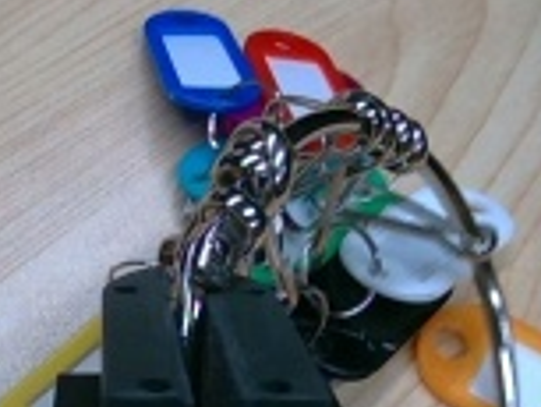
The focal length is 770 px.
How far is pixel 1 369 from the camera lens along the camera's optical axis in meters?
0.14

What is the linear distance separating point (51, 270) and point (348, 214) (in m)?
0.06

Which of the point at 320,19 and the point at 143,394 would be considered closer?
the point at 143,394

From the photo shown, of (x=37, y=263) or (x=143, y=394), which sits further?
(x=37, y=263)

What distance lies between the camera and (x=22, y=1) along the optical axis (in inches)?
7.64

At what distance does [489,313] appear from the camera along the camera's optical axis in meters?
0.16

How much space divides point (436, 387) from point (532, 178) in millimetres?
63

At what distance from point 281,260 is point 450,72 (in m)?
0.10

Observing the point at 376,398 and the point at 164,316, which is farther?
the point at 376,398

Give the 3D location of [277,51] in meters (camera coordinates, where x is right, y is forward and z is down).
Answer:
(0.001, 0.187, -0.035)

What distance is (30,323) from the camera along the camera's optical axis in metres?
0.14

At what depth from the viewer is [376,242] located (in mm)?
150

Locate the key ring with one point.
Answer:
(344, 238)

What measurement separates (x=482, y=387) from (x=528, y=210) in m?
0.05

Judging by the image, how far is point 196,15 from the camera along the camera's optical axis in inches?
7.40

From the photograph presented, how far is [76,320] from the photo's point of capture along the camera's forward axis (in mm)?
145

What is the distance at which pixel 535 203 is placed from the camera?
0.622 ft

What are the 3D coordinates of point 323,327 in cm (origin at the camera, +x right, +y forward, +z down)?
(0.9, 14.2, 2.3)
